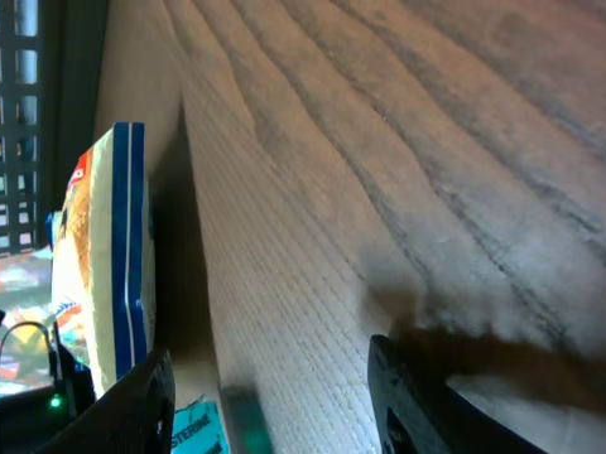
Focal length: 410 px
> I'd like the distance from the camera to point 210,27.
15.6 cm
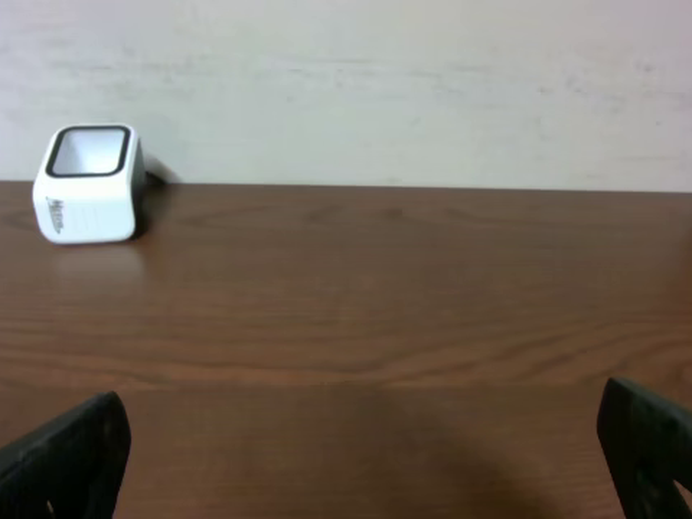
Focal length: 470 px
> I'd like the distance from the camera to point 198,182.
60.6 cm
